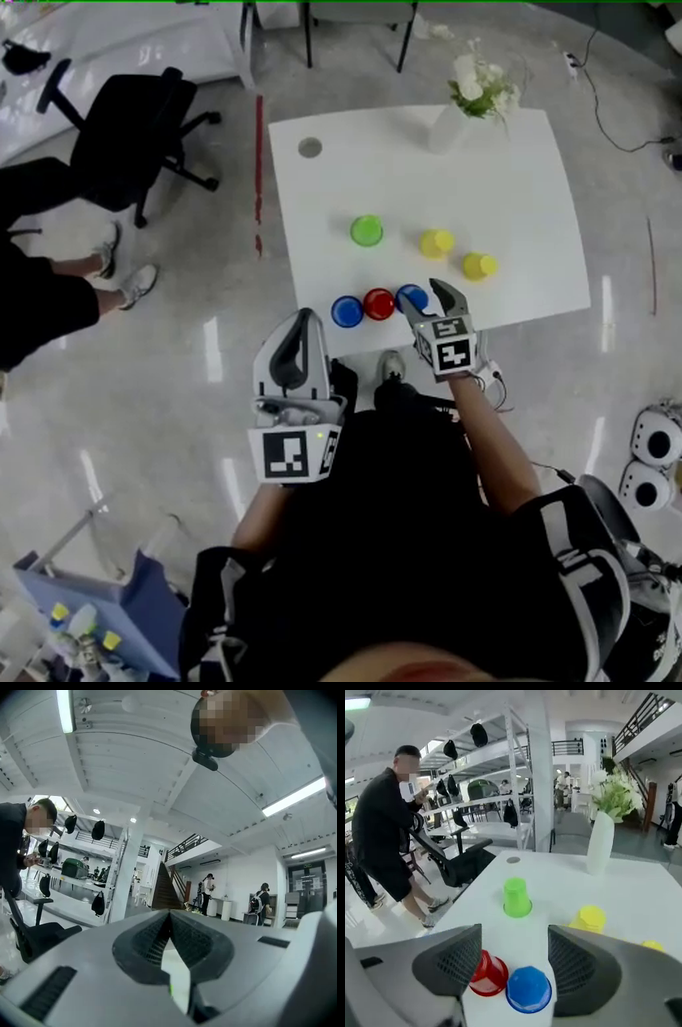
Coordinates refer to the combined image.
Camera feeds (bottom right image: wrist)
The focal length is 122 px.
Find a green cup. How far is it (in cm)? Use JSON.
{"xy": [515, 896], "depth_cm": 25.8}
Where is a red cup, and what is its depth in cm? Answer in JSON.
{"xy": [488, 972], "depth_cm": 13.0}
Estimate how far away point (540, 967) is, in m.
0.183
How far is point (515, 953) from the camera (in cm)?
20.9
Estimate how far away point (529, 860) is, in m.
0.508
